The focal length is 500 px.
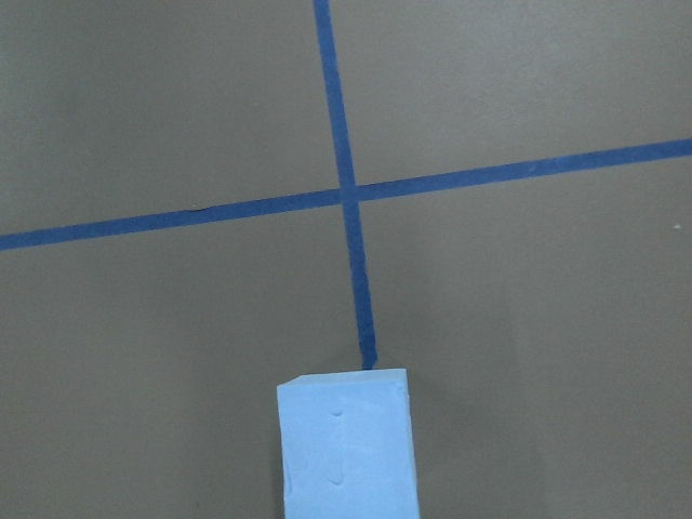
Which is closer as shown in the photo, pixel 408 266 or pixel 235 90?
pixel 408 266

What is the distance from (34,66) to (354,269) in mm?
257

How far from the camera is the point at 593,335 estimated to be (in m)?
0.269

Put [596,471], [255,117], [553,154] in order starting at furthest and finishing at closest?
[255,117]
[553,154]
[596,471]

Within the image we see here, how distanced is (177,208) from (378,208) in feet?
0.403

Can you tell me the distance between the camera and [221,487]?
0.280 metres

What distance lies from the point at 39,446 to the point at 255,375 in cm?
13.6

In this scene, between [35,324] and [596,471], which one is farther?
[35,324]

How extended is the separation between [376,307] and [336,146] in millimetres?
99

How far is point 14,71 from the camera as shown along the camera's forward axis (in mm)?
334

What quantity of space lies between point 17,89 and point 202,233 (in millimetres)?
167

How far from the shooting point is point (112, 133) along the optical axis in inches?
12.50

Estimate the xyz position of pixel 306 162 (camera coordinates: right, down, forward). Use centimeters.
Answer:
(-2.4, -5.7, 30.0)

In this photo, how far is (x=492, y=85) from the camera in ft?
0.965

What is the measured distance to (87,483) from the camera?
0.288 metres

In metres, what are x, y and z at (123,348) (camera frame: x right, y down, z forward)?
(-0.132, 0.054, 0.297)

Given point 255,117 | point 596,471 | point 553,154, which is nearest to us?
point 596,471

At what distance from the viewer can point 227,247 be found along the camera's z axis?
0.981ft

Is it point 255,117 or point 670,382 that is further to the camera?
point 255,117

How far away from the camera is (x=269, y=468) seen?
27.9cm

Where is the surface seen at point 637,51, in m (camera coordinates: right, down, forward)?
(0.169, -0.120, 0.288)

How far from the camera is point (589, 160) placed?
0.925ft

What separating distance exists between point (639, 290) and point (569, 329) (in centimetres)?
4.3
